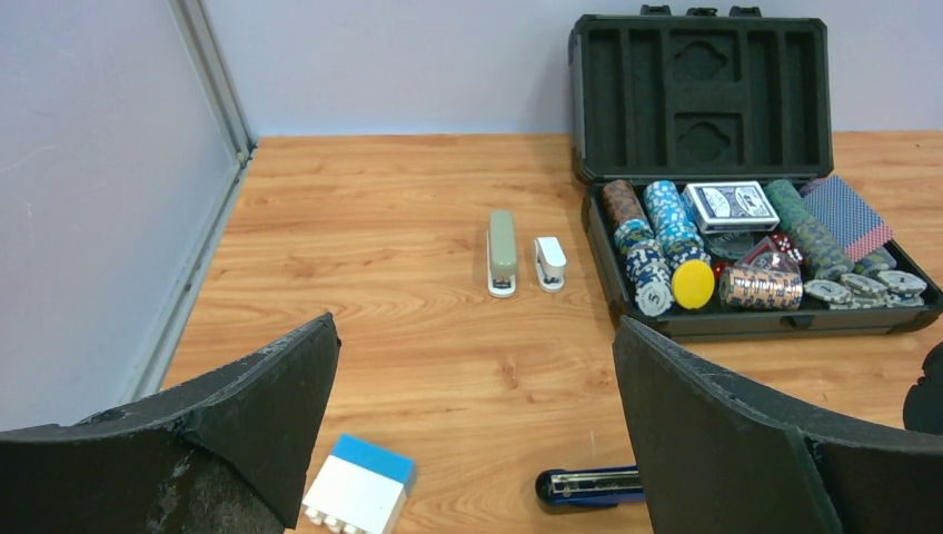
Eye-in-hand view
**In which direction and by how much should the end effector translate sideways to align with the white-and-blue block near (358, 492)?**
Left by 8.7 centimeters

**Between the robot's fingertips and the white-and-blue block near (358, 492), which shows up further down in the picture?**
The white-and-blue block near (358, 492)

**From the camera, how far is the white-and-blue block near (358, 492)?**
34.9 centimeters

